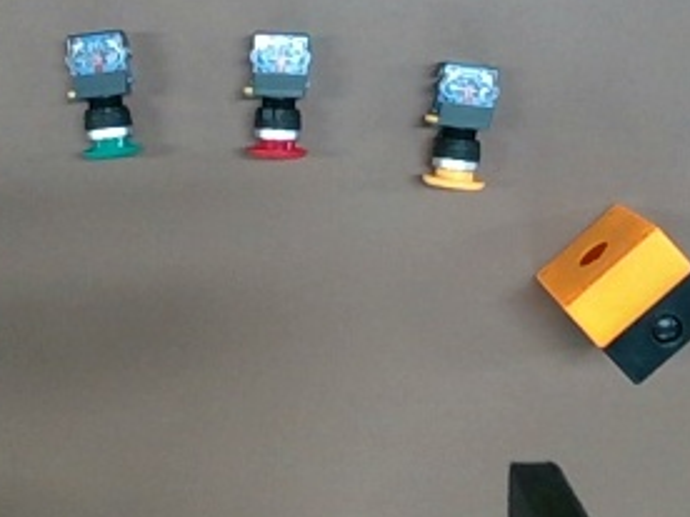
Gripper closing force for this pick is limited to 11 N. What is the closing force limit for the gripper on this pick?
11 N
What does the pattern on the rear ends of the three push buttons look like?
They have a mottled, shiny pattern of blue and white patches.
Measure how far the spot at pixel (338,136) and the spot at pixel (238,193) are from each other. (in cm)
7.5
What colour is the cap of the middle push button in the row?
Red
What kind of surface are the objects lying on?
They are lying on a plain, flat, grey-brown surface.
